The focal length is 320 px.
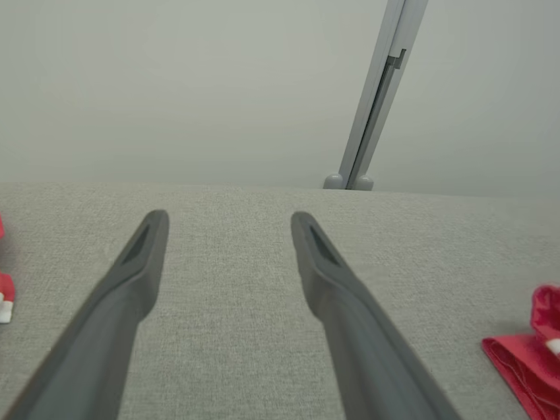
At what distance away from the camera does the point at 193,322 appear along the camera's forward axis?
0.216 metres

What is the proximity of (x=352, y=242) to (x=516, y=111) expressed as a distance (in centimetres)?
61.4

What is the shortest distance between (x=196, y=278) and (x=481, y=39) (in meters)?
0.669

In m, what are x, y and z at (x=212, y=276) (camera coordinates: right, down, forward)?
(-0.054, 0.053, 0.253)

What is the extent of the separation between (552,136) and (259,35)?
67.7cm

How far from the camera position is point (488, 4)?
0.575 metres

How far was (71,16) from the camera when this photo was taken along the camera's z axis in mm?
473

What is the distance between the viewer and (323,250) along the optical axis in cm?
8.9

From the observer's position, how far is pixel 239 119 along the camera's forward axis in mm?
622

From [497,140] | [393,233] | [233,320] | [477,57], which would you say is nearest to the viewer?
[233,320]

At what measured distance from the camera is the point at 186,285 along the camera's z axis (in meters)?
0.241

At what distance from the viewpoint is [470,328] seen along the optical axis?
9.89 inches

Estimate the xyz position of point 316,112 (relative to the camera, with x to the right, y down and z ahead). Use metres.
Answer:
(0.069, -0.192, 0.640)

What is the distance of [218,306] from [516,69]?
2.412 feet

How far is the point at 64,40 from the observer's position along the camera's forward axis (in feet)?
1.608

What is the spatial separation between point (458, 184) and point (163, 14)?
0.722 metres

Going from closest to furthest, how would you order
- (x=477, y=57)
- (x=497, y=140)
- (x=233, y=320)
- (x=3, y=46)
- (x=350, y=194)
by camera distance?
(x=233, y=320) < (x=350, y=194) < (x=3, y=46) < (x=477, y=57) < (x=497, y=140)

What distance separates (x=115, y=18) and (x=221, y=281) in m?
0.497

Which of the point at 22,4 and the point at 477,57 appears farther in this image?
the point at 477,57

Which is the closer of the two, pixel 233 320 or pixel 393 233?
pixel 233 320

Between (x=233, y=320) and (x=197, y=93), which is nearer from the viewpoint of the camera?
(x=233, y=320)

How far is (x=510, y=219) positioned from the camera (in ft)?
1.363

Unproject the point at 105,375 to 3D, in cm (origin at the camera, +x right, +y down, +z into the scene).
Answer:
(-3.4, 3.3, 5.9)
